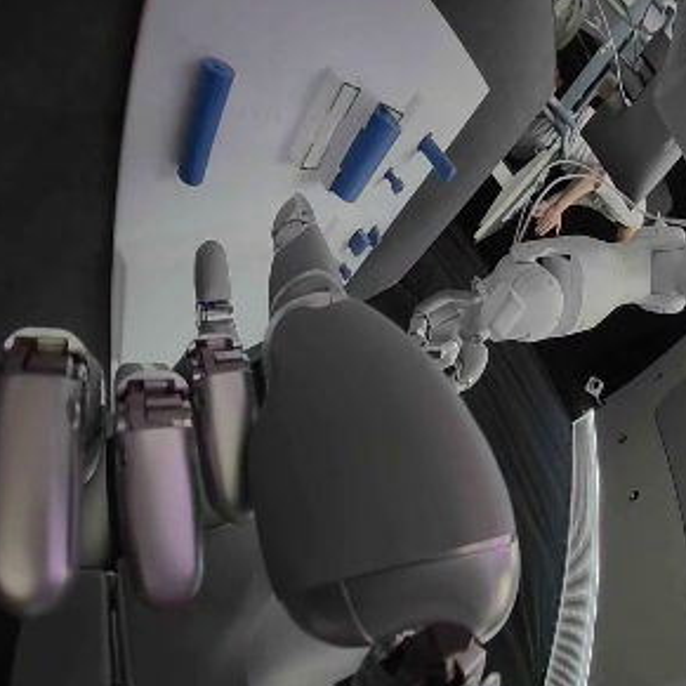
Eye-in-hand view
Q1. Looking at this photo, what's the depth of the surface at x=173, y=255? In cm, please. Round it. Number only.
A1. 19

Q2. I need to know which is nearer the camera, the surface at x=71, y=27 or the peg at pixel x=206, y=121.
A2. surface at x=71, y=27

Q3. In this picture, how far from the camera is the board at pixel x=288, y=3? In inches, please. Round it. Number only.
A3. 4

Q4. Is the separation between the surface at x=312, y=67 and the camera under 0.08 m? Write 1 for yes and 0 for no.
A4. 0

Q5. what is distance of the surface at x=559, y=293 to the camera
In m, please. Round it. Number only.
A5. 0.37

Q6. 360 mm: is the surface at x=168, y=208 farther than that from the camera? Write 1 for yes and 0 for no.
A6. 0

